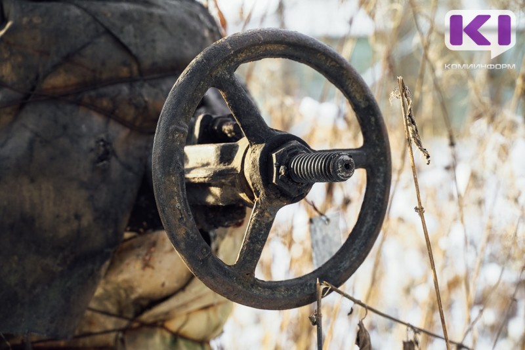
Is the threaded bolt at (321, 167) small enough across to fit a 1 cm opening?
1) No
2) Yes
1
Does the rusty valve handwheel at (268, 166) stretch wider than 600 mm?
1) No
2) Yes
1
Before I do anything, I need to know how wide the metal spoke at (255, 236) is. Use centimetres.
1.9 cm.
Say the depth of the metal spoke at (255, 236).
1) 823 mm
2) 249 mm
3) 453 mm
1
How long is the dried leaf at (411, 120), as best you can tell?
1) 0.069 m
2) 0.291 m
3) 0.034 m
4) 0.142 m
1
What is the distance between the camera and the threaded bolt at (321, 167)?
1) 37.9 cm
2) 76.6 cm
2
